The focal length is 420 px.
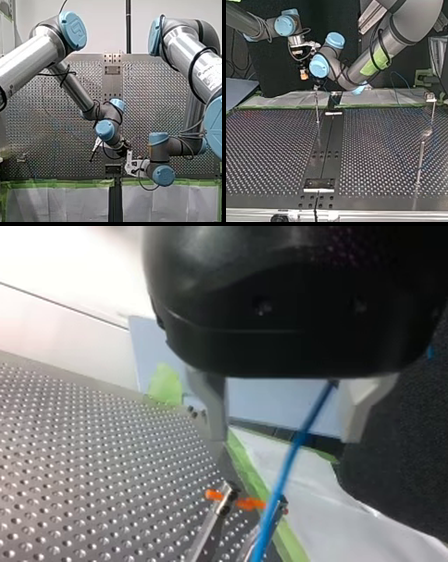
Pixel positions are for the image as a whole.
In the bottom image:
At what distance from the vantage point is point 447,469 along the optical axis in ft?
2.462

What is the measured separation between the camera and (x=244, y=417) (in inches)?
35.79

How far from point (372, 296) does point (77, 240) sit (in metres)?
1.221

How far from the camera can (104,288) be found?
3.989ft

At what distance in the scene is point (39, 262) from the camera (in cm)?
114.4

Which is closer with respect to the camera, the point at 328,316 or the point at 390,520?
the point at 328,316

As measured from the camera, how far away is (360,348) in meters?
0.086

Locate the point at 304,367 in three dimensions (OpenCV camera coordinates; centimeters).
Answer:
(1.7, -0.6, 9.1)

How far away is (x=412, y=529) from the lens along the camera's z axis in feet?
2.503

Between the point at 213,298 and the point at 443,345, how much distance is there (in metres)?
0.800

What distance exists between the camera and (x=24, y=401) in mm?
579

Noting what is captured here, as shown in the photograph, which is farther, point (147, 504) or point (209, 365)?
point (147, 504)

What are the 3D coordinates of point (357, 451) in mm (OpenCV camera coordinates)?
(272, 118, 847)

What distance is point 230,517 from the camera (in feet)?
1.629

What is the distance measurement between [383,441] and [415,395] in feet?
0.348

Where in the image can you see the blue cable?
(286, 466)

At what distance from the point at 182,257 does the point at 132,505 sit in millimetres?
397

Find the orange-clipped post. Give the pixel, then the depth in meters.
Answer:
[215, 520], 0.171 meters

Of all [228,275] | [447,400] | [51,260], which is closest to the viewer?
[228,275]
